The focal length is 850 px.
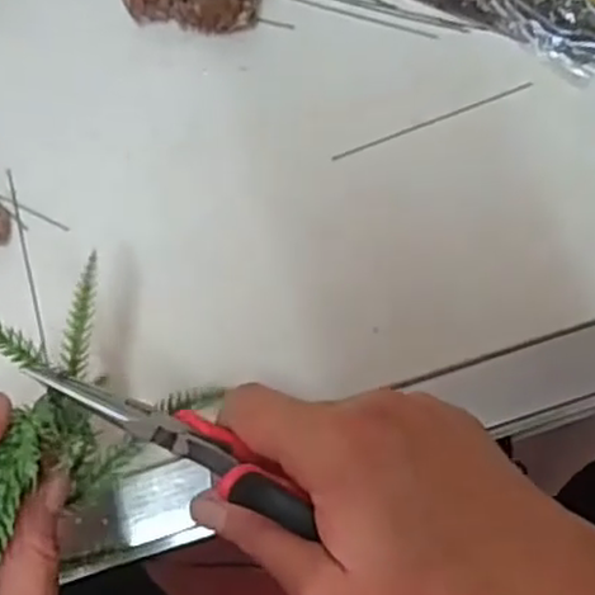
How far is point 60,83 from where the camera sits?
0.400 meters

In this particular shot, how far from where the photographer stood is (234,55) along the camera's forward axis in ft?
1.325

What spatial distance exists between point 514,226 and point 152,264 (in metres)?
0.165

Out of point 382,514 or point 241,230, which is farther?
point 241,230

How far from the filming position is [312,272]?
38.1 centimetres

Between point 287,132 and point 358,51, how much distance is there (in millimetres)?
54

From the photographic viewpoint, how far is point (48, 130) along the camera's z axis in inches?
15.49

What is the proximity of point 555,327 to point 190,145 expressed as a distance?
0.183 meters

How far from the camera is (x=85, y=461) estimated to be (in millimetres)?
307

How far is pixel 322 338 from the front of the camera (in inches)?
14.65

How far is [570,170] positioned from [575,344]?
8.3 cm

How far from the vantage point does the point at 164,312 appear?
373mm

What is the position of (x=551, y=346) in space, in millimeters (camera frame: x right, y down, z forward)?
(113, 22, 378)

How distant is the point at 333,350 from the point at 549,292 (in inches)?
4.00

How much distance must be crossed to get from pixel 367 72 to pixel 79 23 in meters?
0.137

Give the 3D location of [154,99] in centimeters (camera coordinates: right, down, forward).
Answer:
(-6.6, -9.0, 39.6)

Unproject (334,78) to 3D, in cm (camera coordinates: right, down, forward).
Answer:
(1.7, -10.2, 40.4)

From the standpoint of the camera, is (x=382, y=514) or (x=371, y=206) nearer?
(x=382, y=514)

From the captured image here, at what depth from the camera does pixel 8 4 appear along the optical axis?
0.409 meters

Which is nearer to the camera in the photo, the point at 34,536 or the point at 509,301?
the point at 34,536

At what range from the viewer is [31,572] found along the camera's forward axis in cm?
25.0
